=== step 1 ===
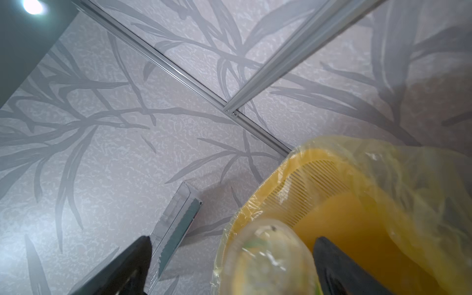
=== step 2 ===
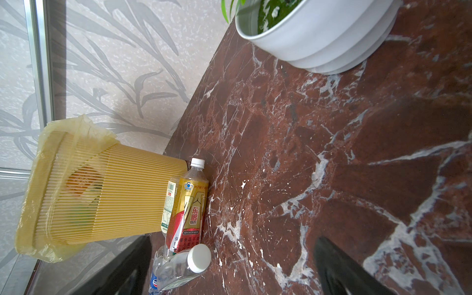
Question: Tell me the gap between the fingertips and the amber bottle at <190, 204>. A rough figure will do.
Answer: roughly 27 centimetres

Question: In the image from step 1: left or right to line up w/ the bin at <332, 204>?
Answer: Right.

